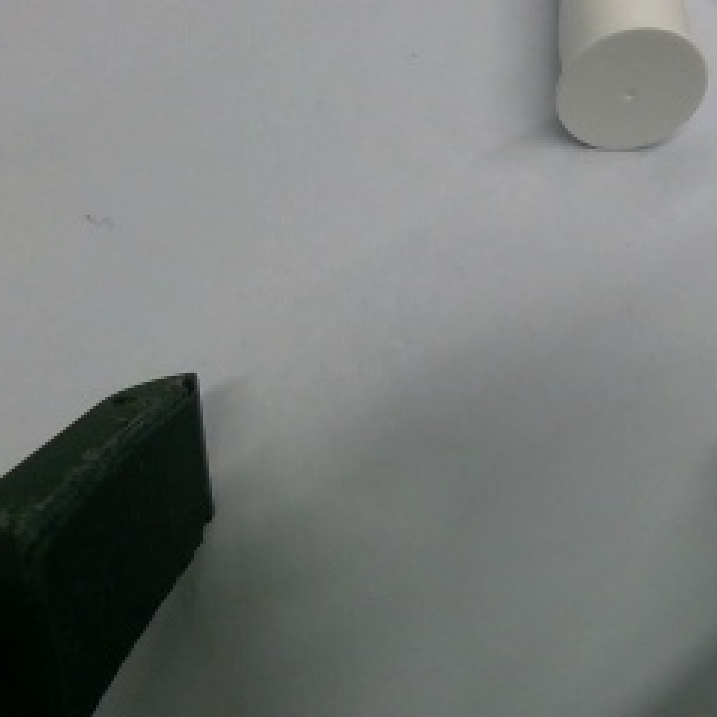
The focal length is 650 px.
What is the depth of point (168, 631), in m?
0.090
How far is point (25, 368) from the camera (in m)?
0.109
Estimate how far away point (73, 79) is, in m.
0.142
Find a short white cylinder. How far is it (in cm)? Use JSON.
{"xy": [634, 67], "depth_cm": 11.3}
